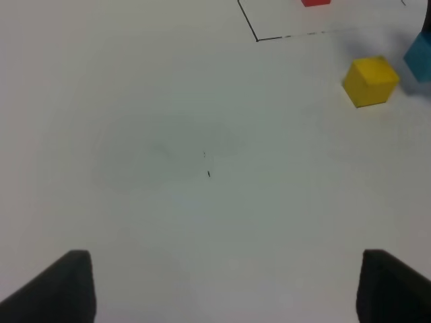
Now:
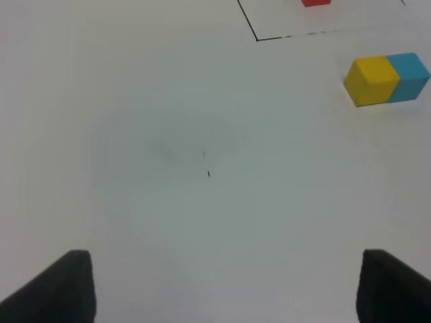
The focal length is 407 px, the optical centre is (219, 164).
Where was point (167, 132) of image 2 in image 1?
[167, 133]
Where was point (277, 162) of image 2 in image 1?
[276, 162]
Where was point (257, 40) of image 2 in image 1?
[257, 40]
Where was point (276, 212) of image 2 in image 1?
[275, 212]
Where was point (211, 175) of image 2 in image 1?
[211, 175]
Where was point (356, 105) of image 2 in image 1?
[356, 106]
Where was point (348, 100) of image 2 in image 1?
[347, 101]
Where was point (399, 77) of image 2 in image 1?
[398, 78]
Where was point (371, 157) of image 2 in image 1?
[369, 158]
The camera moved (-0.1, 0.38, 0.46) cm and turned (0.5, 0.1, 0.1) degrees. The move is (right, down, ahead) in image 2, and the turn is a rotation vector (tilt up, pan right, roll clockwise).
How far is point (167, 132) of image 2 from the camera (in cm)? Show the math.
Same point in image 1: (167, 133)
Lens distortion: small
Corrected for the turn = (167, 133) rotated by (-0.5, -0.1, -0.1) degrees = (166, 137)
Disparity in y = 137 - 132 = 5 px, too small to triangulate
Depth ≈ 43.6 cm
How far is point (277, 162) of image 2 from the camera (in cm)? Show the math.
Same point in image 1: (276, 162)
Lens distortion: small
Corrected for the turn = (276, 162) rotated by (-0.5, -0.1, -0.1) degrees = (275, 165)
Disparity in y = 165 - 162 = 3 px, too small to triangulate
Depth ≈ 42.2 cm
